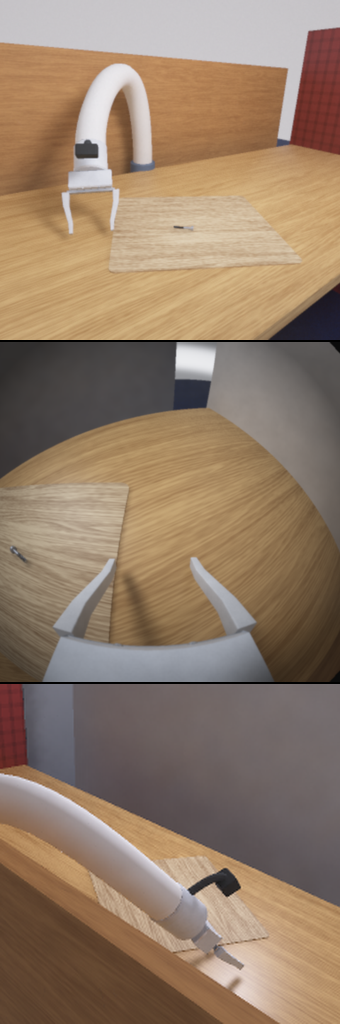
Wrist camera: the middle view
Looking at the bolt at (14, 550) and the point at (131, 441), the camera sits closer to the bolt at (14, 550).
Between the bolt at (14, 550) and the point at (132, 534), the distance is 18.1 cm.
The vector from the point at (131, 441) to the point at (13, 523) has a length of 26.8 cm.
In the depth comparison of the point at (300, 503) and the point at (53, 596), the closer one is the point at (53, 596).
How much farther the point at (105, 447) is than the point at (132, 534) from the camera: 8.0 cm.
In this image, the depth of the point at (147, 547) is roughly 16.3 cm.
